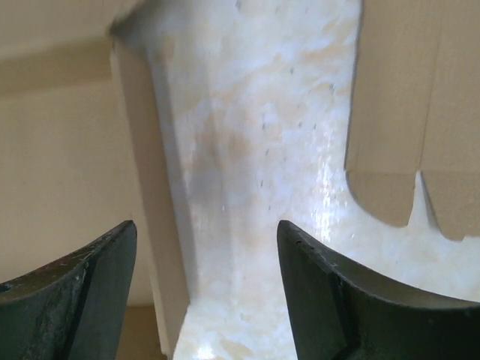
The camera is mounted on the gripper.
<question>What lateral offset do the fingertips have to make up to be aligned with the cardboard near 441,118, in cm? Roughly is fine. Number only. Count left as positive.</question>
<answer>-16</answer>
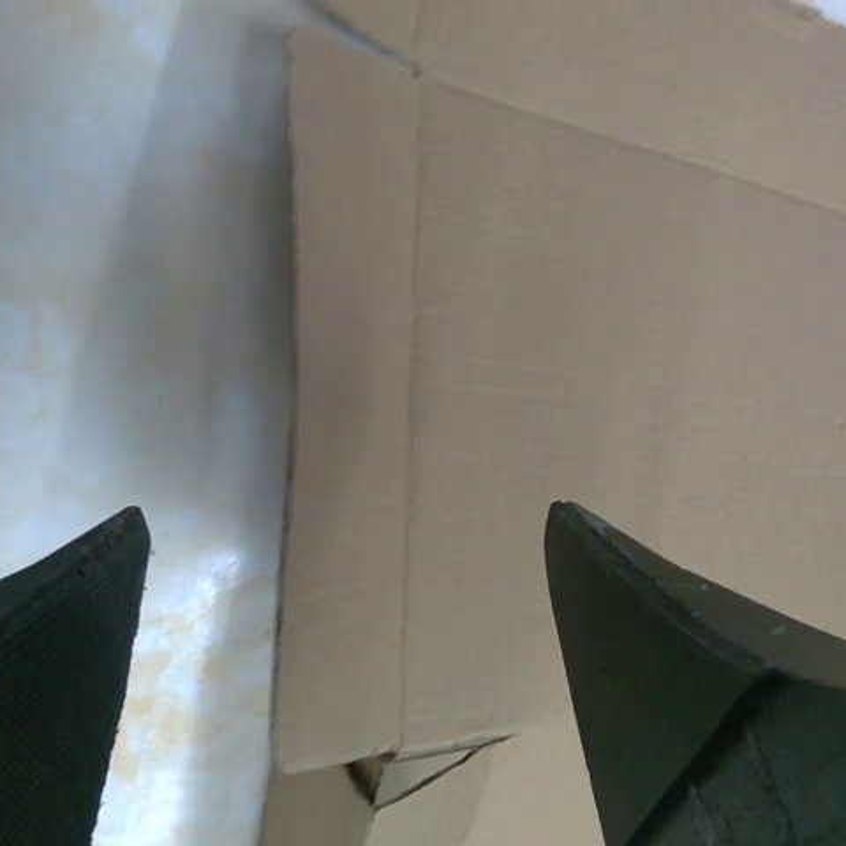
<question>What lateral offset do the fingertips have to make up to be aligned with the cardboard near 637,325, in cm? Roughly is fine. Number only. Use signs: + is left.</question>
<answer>-9</answer>
